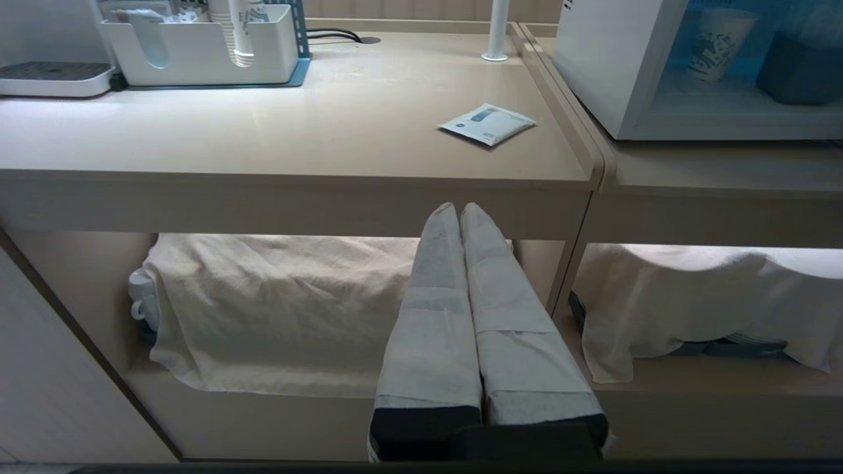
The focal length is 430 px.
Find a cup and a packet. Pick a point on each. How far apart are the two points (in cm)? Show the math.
Cup: pixel (727, 24), depth ≈ 61.4 cm
Packet: pixel (490, 124), depth ≈ 64.7 cm
Gap across the image ≈ 36.6 cm
Depth gap = 64.7 - 61.4 = 3.3 cm
Straight-line distance = √(gap across the image² + depth gap²) = √(36.6² + 3.3²) = 36.7 cm
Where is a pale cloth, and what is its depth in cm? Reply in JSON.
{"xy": [279, 303], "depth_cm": 86.6}
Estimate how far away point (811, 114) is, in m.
0.59
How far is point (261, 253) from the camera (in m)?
0.89
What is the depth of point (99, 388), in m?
0.88
